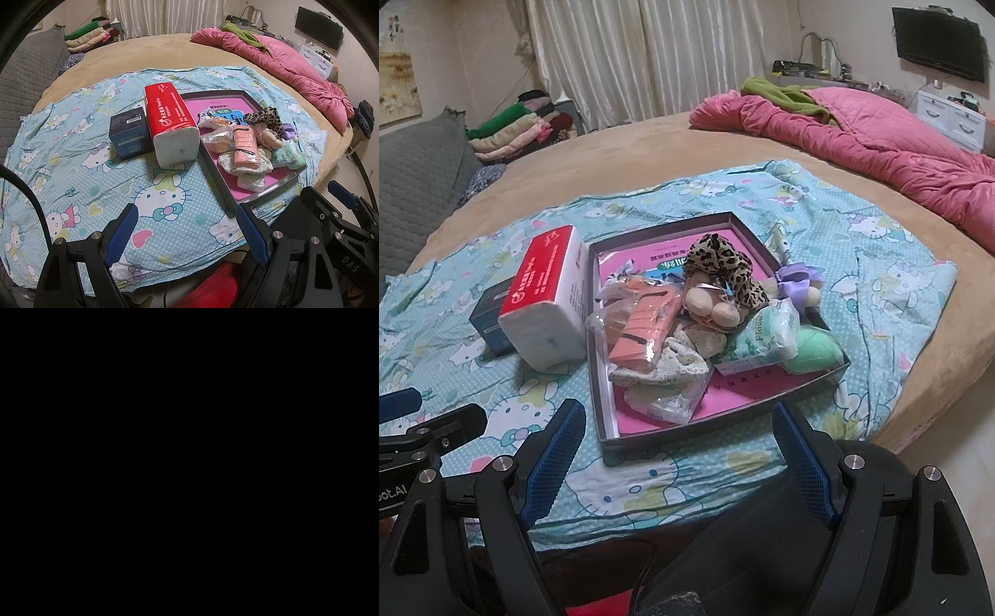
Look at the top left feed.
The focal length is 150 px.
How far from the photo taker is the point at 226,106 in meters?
0.38

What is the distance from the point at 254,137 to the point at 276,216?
6.90 inches

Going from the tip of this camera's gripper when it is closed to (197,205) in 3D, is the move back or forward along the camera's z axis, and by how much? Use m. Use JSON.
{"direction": "forward", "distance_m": 0.109}

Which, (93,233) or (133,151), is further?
(133,151)

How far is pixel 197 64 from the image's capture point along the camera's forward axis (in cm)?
57.5

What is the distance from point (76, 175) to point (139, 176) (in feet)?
0.50

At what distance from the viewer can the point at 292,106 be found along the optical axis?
434 millimetres

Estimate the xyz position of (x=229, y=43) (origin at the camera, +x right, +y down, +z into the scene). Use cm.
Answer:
(29.3, -85.4, 71.8)

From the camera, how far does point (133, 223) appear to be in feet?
0.34

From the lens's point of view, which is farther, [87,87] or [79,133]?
[87,87]

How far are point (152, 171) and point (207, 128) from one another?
6.23 inches

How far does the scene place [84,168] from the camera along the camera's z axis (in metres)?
0.26

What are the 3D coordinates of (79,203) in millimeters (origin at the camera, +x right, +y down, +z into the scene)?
(-212, 75, 219)

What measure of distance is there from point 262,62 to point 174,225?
0.95m

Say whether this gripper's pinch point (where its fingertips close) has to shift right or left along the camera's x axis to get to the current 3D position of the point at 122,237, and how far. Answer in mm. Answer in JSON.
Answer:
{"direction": "left", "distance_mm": 44}

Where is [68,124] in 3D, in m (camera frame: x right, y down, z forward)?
(-0.381, -0.130, 0.332)

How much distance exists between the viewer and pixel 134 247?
0.631 ft

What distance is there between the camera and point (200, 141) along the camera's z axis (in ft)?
0.89

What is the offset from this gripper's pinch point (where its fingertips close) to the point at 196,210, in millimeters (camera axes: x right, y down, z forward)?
(14, 39, 103)

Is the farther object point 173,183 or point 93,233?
point 173,183

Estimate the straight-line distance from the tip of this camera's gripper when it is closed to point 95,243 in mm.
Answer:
87

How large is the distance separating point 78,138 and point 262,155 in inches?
17.23

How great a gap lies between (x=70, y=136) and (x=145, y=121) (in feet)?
0.85

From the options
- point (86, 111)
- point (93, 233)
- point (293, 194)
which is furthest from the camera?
point (86, 111)

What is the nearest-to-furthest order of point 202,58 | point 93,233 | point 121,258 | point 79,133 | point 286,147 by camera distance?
1. point 93,233
2. point 121,258
3. point 286,147
4. point 79,133
5. point 202,58

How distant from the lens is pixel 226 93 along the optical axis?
39.5cm

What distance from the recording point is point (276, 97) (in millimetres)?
424
